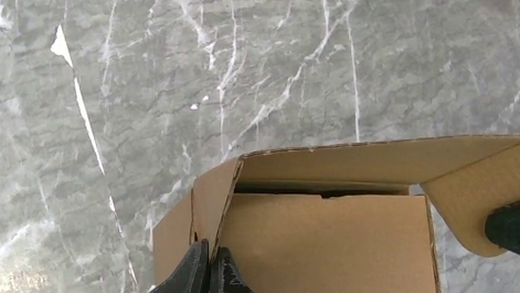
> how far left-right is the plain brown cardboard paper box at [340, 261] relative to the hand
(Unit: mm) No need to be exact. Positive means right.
+50
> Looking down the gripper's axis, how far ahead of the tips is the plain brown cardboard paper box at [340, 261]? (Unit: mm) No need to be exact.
13
